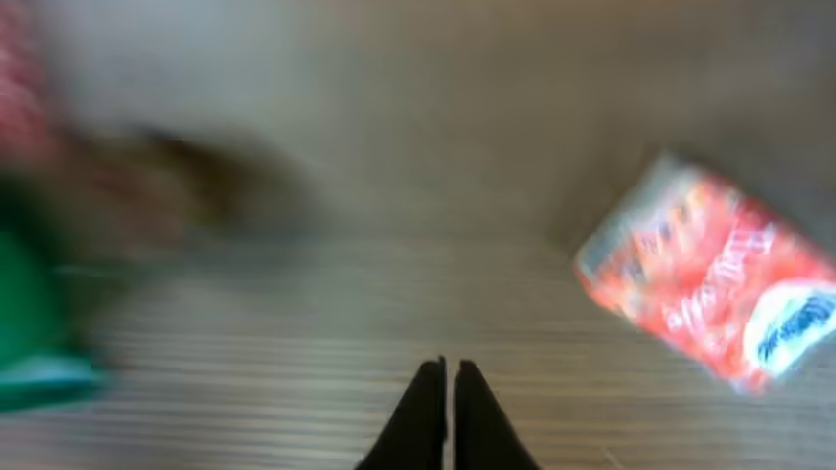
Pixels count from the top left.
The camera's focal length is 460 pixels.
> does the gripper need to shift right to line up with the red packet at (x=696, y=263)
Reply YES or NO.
YES.
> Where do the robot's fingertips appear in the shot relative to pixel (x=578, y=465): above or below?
Above.
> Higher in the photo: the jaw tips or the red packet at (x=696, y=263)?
The red packet at (x=696, y=263).
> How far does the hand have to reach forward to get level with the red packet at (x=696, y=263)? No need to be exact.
Approx. 6 cm.
